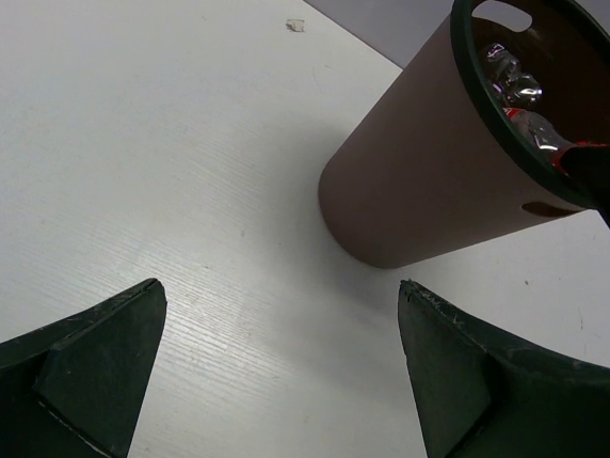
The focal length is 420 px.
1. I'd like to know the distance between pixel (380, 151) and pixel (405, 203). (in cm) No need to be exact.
Straight line: 5cm.
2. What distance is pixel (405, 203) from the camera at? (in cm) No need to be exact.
That's 35cm.
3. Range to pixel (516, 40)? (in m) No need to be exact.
0.36m, roughly.
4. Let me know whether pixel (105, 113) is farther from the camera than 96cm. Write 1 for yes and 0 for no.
0
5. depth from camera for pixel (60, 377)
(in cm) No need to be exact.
It's about 8cm away.
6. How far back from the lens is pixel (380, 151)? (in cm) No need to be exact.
Around 36cm.
